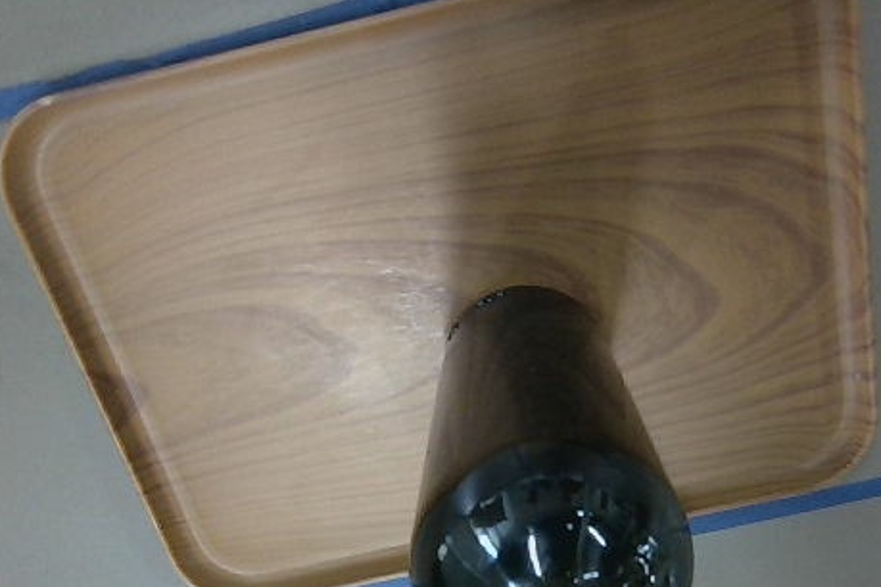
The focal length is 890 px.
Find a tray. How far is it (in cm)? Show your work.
Location: (260, 227)
Edges: (79, 356), (862, 192)
Span in the image = √((862 − 79)² + (356 − 192)²) = 800 px
True span ≈ 31.1 cm
Depth = focal length × true span / span in the image = 890 × 31.1 / 800 = 34.6 cm
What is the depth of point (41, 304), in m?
0.34
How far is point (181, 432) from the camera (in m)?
0.37
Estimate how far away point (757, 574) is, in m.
0.42
